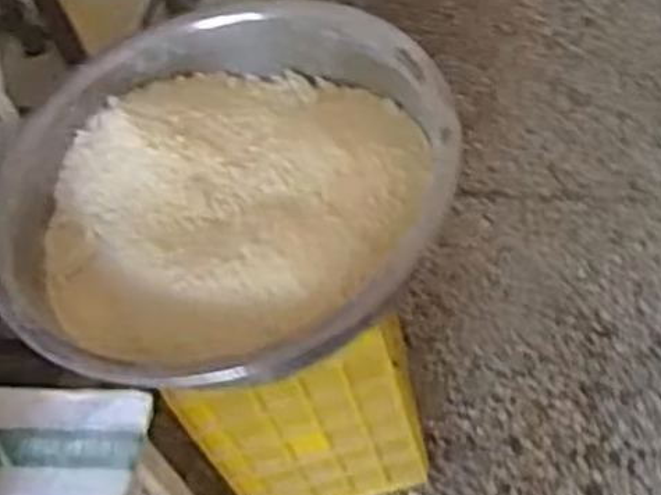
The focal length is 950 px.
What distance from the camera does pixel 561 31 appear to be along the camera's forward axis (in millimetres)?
2074

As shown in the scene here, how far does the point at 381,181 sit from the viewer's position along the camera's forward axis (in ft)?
3.598

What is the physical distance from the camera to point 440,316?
1664 mm

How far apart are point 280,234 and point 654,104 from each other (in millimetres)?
1159

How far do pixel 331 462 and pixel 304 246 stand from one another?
1.489ft

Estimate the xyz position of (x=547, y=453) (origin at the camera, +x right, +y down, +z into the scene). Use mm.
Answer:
(347, 328, 1497)

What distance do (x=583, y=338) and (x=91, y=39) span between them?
3.626 feet

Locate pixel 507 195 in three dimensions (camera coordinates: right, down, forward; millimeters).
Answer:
(342, -101, 1806)

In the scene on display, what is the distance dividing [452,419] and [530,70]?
0.838 meters

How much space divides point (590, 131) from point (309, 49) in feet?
2.741

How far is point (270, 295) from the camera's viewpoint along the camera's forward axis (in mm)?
1010

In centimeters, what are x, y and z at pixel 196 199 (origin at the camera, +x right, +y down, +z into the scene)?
(-15.0, -5.7, 113.0)

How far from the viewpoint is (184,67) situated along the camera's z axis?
1.268 metres

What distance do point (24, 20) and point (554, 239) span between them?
3.943 ft

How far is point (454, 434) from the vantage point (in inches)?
60.36

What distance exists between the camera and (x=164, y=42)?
122.9 centimetres

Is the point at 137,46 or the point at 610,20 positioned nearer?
the point at 137,46

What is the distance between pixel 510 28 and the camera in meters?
2.087

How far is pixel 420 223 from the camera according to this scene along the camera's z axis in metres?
1.002
